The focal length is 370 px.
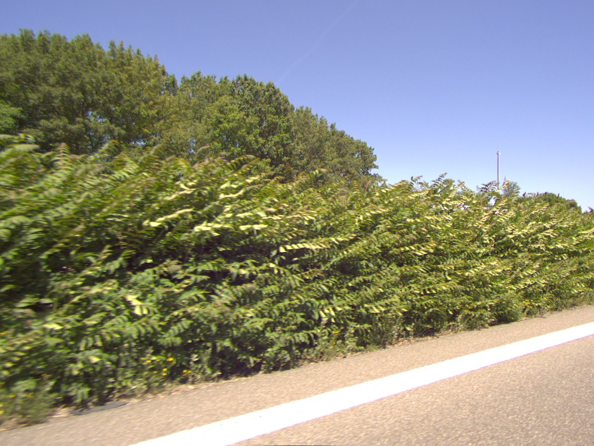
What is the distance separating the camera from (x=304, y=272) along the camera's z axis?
13.6 ft

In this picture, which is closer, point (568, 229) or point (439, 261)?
point (439, 261)

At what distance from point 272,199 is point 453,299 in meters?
3.02

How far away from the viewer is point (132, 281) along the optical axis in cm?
351

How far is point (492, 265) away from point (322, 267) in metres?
3.94

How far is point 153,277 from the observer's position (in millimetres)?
3485

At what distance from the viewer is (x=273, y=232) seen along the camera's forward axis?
4648 mm

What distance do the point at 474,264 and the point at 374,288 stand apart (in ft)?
10.7

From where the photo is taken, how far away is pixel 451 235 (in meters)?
5.88

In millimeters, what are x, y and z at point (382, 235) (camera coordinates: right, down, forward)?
(1233, 178, 5280)

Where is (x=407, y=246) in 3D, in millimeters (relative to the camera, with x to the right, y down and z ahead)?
(1580, 317, 5217)

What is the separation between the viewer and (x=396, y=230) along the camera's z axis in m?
5.34

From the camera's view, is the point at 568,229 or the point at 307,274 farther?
the point at 568,229

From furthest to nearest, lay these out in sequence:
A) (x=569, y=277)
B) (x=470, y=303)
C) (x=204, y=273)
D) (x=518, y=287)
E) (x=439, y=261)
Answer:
(x=569, y=277) → (x=518, y=287) → (x=439, y=261) → (x=470, y=303) → (x=204, y=273)

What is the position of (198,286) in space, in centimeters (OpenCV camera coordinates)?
(-110, 68, 408)

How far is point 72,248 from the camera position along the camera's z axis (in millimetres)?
3846

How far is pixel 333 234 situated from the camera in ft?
17.3

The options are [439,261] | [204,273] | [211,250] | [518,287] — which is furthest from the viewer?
[518,287]

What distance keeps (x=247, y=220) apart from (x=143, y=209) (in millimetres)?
1076

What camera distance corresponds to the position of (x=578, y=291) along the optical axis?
24.5 feet

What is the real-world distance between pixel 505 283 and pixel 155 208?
5.70 metres

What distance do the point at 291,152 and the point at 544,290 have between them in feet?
137

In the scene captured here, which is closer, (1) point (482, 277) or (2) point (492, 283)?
(1) point (482, 277)
